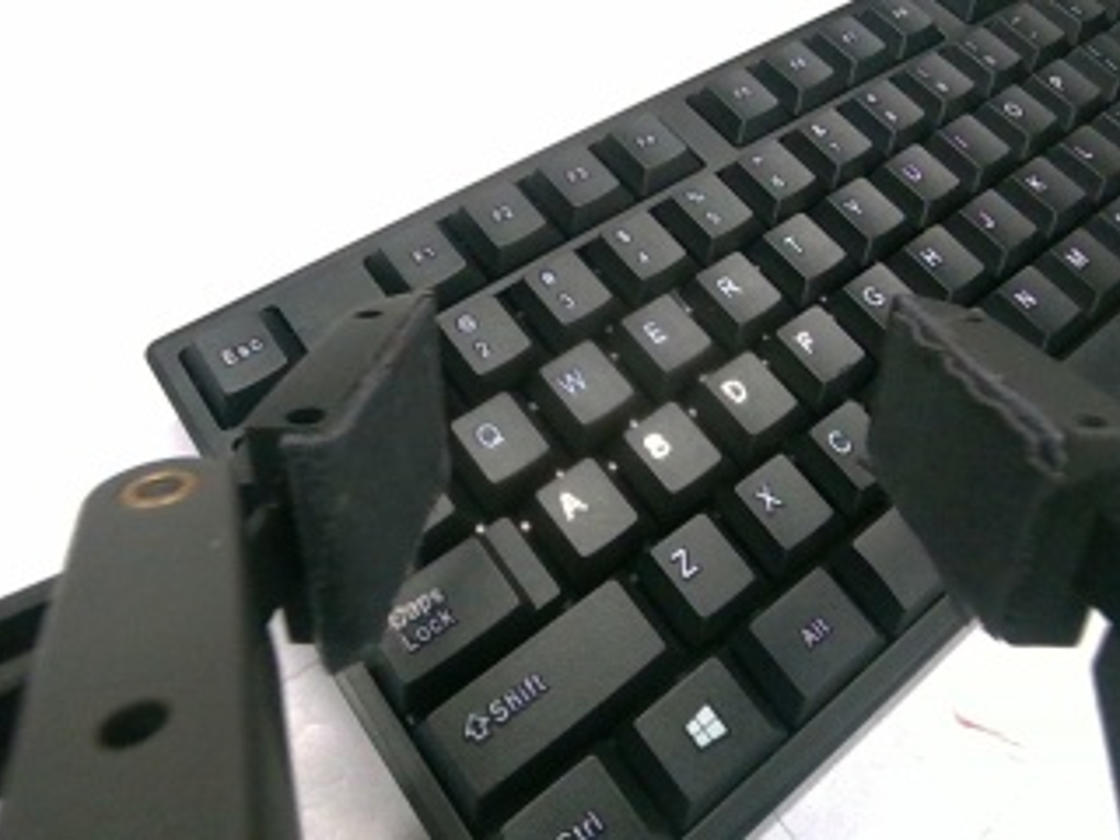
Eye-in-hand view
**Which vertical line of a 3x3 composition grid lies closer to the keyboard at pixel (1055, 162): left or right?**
right

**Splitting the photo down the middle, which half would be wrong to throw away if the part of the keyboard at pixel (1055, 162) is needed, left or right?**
right

